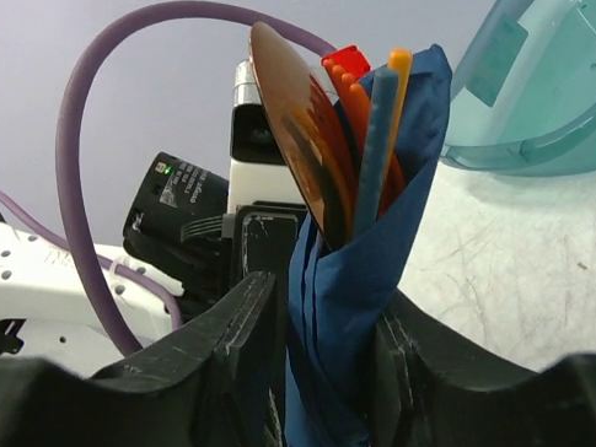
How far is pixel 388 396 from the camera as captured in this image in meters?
0.10

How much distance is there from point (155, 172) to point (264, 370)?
173 mm

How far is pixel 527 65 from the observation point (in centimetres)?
61.6

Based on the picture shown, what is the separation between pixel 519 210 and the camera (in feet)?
1.67

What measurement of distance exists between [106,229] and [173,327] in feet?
1.53

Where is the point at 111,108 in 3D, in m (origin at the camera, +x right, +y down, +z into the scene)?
(-0.259, -0.160, 0.678)

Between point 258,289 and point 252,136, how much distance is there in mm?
90

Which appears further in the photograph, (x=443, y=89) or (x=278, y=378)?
(x=278, y=378)

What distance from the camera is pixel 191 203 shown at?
275 mm

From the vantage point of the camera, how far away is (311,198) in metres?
0.10

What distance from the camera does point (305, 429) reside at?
133 mm

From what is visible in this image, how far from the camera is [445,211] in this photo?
0.61 m

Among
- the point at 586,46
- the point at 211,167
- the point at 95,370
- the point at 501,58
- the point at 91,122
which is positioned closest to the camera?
the point at 95,370

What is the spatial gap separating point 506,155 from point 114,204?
1.807 ft

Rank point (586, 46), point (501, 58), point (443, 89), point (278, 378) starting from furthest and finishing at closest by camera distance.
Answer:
1. point (501, 58)
2. point (586, 46)
3. point (278, 378)
4. point (443, 89)

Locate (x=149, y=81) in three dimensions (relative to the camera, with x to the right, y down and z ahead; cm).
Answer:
(-20.6, -19.7, 67.4)

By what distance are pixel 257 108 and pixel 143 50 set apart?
54.8cm

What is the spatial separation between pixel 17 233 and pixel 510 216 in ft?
1.53

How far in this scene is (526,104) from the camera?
1.933 feet

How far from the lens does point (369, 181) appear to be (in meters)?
0.10

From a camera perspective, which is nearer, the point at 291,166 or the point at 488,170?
the point at 291,166

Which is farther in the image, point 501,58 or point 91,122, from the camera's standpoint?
point 91,122

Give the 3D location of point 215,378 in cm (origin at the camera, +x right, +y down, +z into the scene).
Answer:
(-1.3, 2.4, 7.5)
